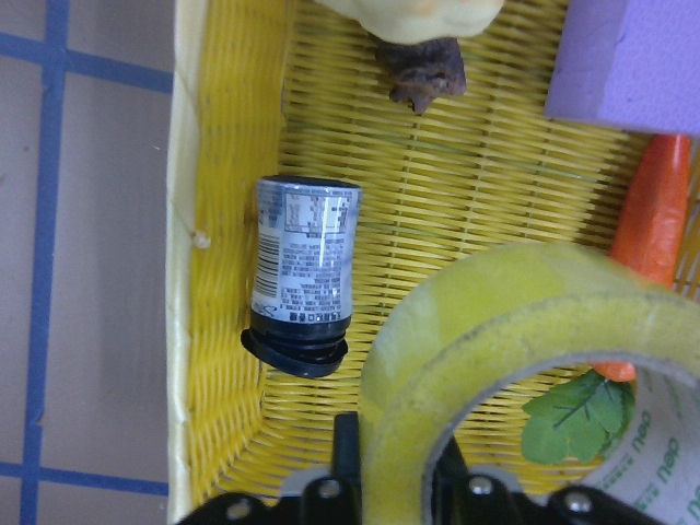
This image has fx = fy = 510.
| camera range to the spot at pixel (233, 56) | 21 cm |
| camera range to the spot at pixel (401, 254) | 28 cm |
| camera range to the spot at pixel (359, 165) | 26 cm |
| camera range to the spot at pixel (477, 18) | 19 cm |
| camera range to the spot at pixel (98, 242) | 27 cm |
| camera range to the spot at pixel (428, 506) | 12 cm |
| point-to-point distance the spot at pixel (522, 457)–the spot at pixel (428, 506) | 21 cm |
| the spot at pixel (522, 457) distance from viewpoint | 31 cm |
